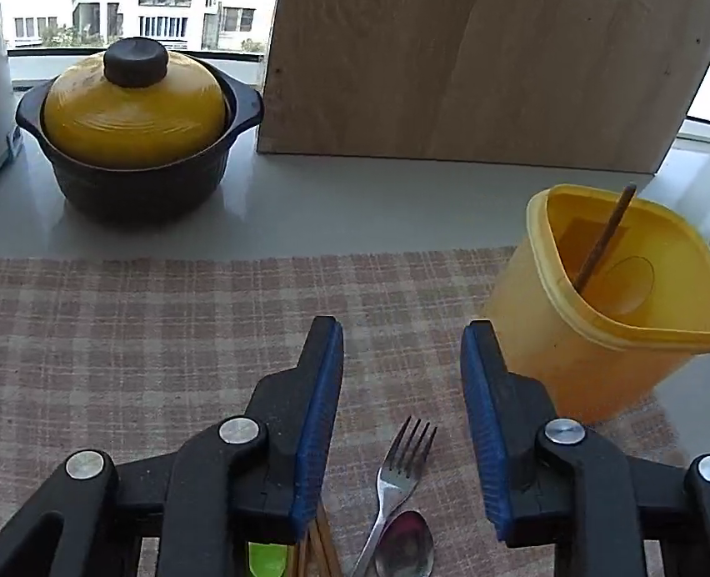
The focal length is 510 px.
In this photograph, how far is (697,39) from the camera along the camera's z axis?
1.549 ft

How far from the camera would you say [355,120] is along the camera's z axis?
0.465m

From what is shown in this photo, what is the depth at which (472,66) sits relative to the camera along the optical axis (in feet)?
1.468

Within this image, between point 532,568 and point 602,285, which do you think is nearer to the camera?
point 532,568

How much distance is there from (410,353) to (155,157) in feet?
0.738

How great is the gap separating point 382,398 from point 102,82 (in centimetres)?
29.5

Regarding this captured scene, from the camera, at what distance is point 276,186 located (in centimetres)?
44.6

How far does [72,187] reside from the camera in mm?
332

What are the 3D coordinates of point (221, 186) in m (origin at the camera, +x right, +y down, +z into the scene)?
(-0.117, -0.086, 0.429)

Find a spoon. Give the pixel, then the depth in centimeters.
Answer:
[403, 554], 27.3 centimeters

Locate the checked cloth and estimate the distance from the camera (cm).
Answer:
[64, 345], 30.3 cm

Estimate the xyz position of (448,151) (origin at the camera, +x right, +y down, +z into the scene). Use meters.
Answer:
(0.098, -0.143, 0.518)

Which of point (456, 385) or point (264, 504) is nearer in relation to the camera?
point (264, 504)

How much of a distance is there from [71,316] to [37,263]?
0.056 m

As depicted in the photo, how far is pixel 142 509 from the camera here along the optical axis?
72mm

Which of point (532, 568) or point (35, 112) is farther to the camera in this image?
point (35, 112)

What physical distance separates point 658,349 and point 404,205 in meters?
0.281

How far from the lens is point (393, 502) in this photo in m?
0.296

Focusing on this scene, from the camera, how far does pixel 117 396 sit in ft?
0.968

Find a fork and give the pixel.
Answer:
(389,504)
